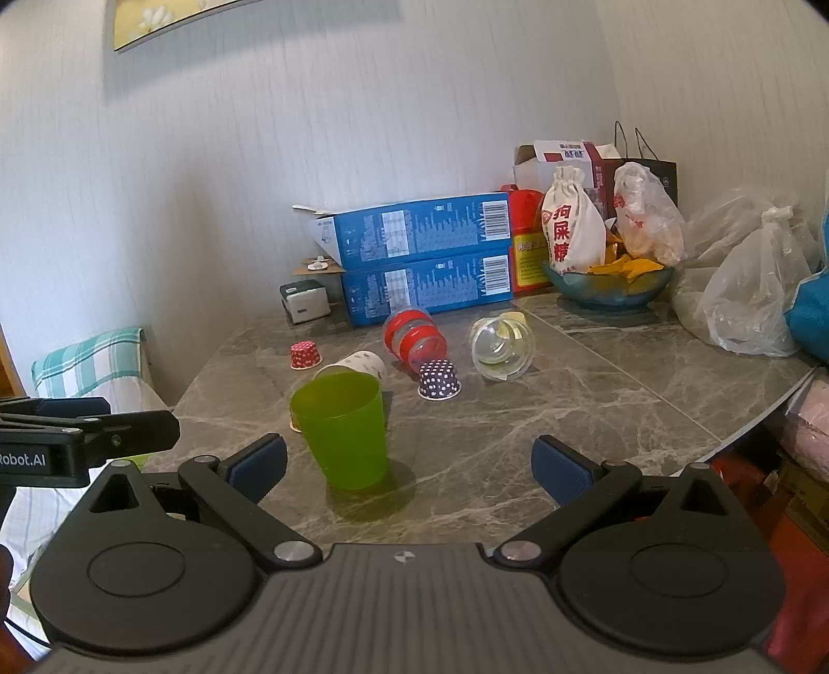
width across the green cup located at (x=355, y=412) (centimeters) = 6.4
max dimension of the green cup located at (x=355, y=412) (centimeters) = 9.9
